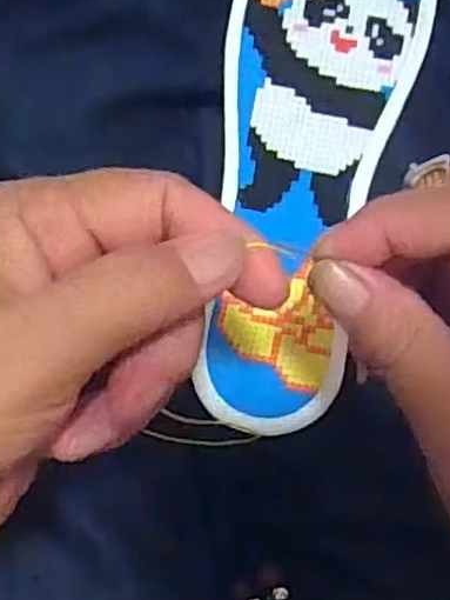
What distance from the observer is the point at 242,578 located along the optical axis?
29.4 centimetres

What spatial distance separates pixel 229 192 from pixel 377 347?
0.416 ft

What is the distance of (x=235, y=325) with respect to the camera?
283mm

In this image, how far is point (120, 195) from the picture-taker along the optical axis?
18.3 centimetres

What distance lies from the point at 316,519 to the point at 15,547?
11.4 cm

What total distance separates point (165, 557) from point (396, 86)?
20.3 cm

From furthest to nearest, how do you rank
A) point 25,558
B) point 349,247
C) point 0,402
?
point 25,558
point 349,247
point 0,402

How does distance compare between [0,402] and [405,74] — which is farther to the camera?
[405,74]

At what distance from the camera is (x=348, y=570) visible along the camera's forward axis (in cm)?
28.7

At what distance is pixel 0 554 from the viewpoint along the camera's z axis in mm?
274

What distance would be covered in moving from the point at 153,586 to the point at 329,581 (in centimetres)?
6.8

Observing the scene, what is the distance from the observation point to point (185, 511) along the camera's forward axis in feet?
0.978

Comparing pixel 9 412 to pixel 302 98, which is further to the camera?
pixel 302 98

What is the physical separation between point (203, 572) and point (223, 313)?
4.01 inches

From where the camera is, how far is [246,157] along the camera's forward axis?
11.50 inches

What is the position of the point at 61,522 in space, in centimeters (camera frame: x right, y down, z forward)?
(-6.2, 8.4, 28.6)

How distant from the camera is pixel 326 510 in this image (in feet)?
0.967

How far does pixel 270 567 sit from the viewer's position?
0.293 meters

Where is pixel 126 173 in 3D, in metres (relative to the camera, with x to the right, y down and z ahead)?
(-0.024, -0.031, 0.185)

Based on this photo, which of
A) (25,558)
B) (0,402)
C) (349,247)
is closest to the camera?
(0,402)

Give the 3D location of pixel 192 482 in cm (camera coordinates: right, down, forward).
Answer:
(-1.3, 7.3, 30.2)

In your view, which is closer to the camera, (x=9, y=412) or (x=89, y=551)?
(x=9, y=412)

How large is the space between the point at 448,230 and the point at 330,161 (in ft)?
0.417
